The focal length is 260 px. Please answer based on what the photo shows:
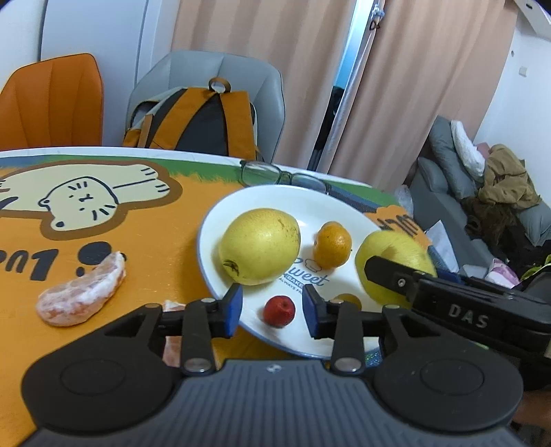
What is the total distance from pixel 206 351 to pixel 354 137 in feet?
5.495

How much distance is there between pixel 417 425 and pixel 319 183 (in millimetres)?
359

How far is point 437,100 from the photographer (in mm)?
1429

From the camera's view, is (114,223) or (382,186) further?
(382,186)

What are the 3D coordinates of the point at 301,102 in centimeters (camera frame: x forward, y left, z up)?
(136.0, -16.6, 74.0)

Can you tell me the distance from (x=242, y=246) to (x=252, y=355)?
84 mm

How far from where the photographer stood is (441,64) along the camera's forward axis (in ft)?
3.978

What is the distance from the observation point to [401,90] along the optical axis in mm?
1329

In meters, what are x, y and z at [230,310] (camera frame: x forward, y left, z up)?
(0.107, 0.019, -0.036)

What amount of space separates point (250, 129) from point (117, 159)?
1.154 ft

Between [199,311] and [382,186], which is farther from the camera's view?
[382,186]

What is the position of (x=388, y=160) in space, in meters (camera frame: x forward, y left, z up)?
(1.696, -0.841, 0.503)

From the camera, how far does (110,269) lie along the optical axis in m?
0.176

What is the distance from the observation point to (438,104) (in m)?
1.461

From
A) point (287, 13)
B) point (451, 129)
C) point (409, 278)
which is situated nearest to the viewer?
point (409, 278)

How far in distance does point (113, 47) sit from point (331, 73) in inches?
45.17

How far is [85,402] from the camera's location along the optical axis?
3.6 centimetres

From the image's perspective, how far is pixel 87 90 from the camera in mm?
609

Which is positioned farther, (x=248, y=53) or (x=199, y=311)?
(x=248, y=53)

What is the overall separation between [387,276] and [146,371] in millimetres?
147

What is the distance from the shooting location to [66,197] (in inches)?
9.62

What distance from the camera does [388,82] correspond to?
1.281 m

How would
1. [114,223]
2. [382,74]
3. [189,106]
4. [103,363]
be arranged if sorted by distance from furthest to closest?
[382,74], [189,106], [114,223], [103,363]
